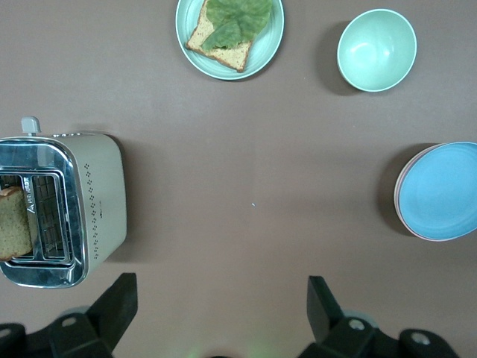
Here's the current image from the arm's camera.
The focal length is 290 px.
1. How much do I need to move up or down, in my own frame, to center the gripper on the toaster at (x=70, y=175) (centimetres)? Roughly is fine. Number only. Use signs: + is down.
-5
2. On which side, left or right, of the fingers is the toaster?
left
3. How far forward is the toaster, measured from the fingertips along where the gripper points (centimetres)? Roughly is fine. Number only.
28
